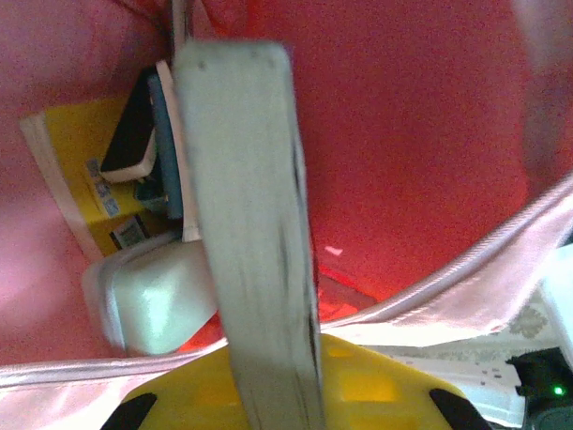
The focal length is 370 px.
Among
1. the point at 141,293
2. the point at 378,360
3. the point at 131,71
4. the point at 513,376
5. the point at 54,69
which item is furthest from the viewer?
the point at 513,376

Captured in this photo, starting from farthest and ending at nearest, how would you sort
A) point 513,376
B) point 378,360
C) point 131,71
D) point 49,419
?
1. point 513,376
2. point 131,71
3. point 49,419
4. point 378,360

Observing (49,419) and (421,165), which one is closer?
(49,419)

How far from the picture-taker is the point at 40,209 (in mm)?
228

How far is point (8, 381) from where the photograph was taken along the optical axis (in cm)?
14.3

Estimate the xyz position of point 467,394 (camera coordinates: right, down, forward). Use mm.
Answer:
(221, 219, 440)

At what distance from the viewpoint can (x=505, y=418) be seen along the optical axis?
0.43 metres

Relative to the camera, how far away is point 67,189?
0.23 meters

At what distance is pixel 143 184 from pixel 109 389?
148 mm

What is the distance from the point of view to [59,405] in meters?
0.16

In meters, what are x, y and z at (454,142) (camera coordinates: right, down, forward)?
(0.094, -0.041, 0.205)

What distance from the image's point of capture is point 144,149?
0.840 feet

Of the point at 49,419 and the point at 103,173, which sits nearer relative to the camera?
the point at 49,419

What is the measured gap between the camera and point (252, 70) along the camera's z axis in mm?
49

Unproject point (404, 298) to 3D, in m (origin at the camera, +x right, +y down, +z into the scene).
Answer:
(0.047, 0.033, 0.145)

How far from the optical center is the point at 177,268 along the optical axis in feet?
0.81

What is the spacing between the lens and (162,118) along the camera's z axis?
0.26m

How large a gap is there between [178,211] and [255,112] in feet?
0.76

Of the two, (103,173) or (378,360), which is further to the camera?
(103,173)

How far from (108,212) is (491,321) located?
9.47 inches

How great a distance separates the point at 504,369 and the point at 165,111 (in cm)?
49.2

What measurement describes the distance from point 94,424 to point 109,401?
0.038 ft

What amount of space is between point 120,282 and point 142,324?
2.8cm
